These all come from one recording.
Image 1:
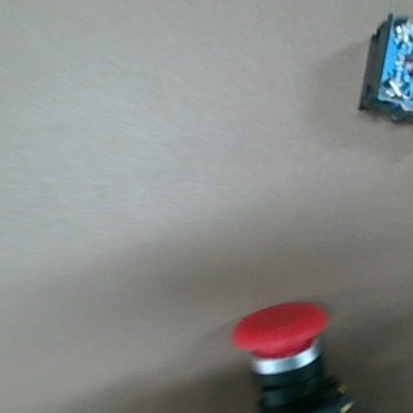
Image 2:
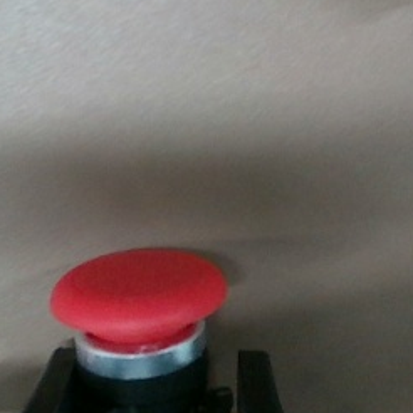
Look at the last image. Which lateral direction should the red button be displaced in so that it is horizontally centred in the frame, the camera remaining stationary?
right

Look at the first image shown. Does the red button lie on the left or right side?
right

